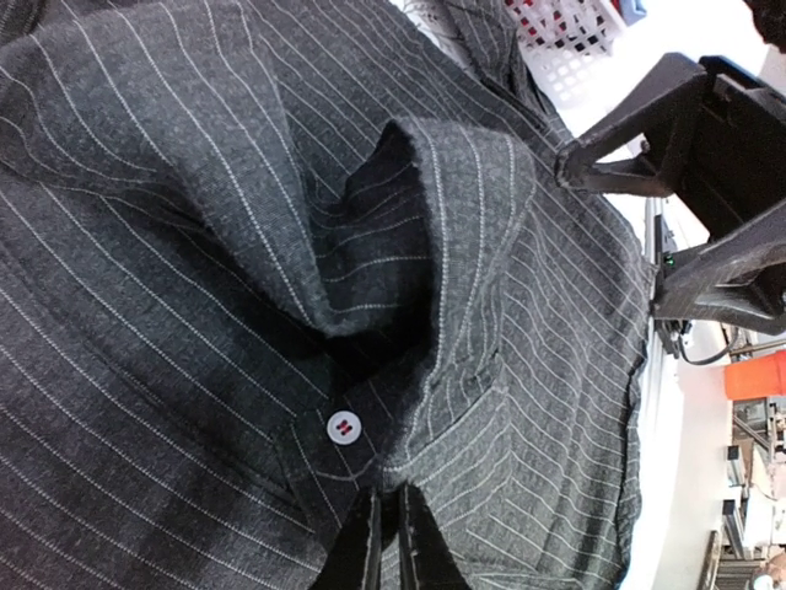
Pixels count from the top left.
Is the cloth at (276, 221) found on the right side of the jaws from the camera's view? Write 1 for yes and 0 for no.
0
How far forward is the cloth at (276, 221), measured from the fingertips along where the gripper points in cm? Roughly is fine. Tell me briefly.
Still 3cm.
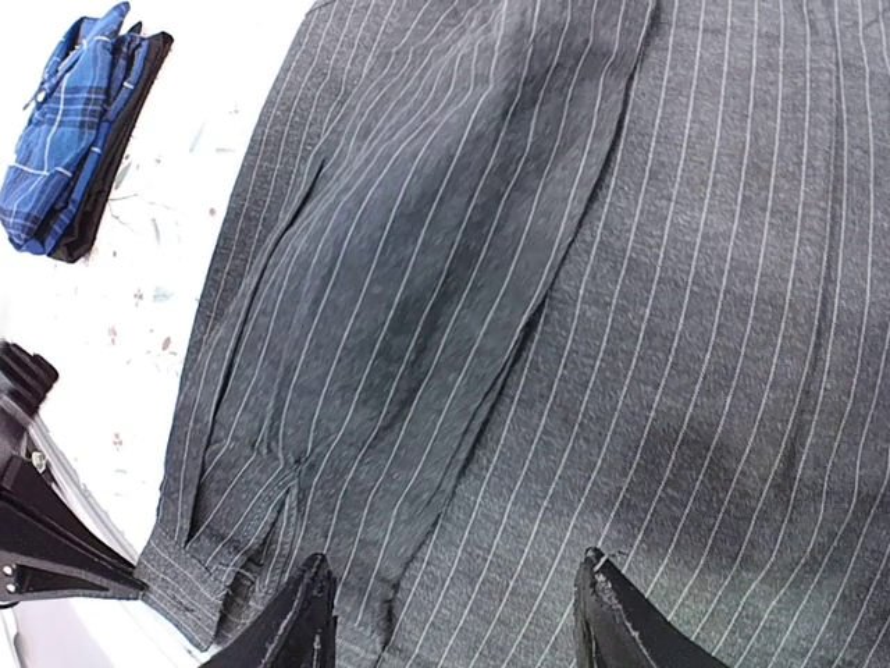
Is the cloth at (665, 400) found on the right side of the jaws from the camera's view? Write 1 for yes and 0 for no.
1
How far forward is the cloth at (665, 400), measured from the fingertips along where the gripper points in cm? Roughly is fine. Tell me briefly.
Still 6cm.
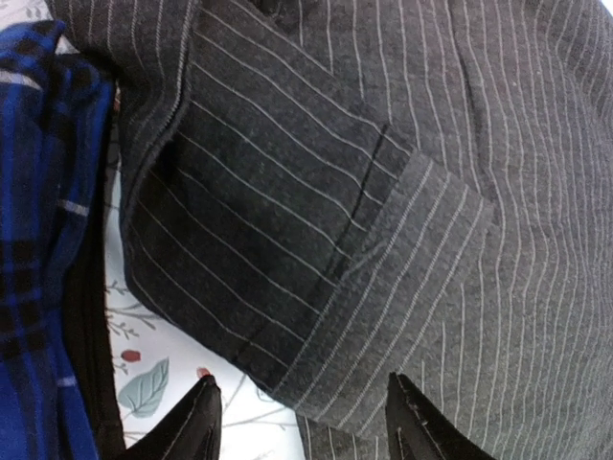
Is the cloth at (54, 96) found on the right side of the jaws from the camera's view? Write 1 for yes and 0 for no.
0
How far forward is the cloth at (54, 96), measured from the fingertips along where the gripper points in cm? Roughly is fine. Tell me briefly.
Still 1cm.
